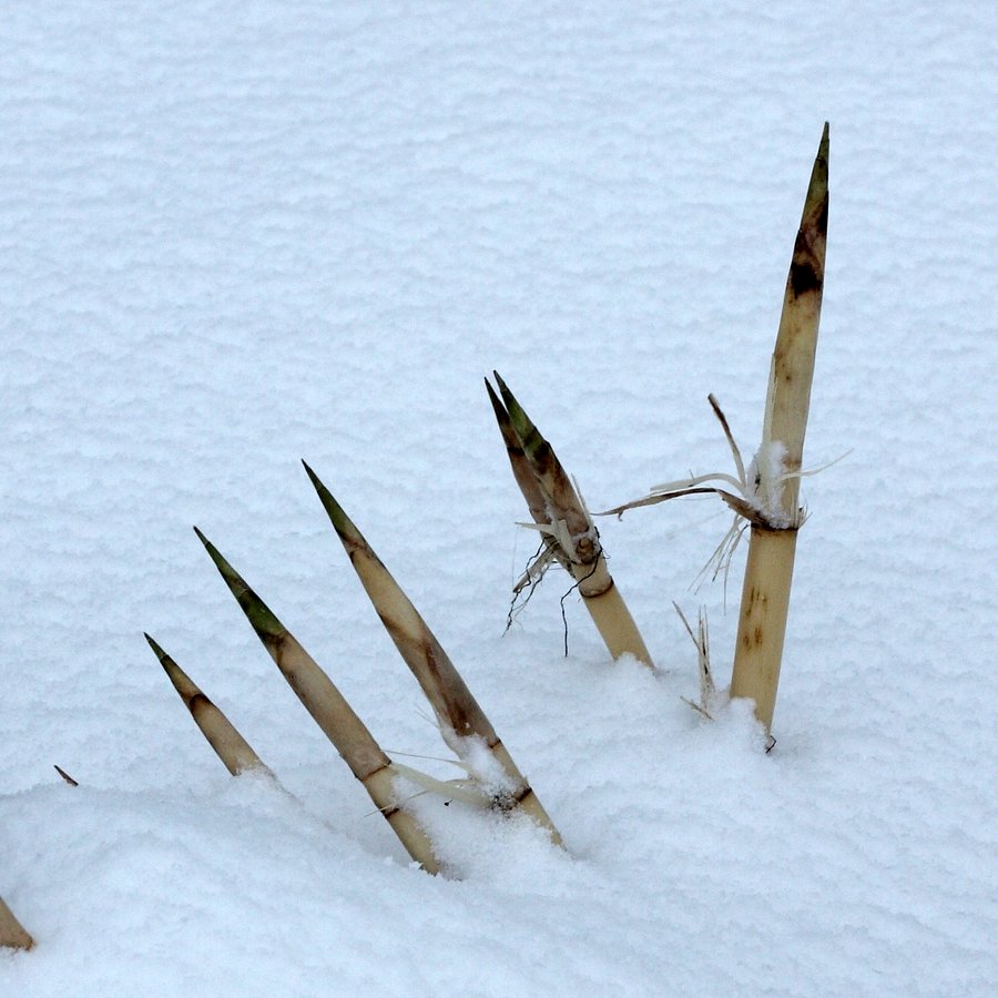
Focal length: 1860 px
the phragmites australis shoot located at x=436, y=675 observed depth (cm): 63.1
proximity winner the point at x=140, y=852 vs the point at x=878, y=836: point at x=140, y=852
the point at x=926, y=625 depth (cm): 77.3
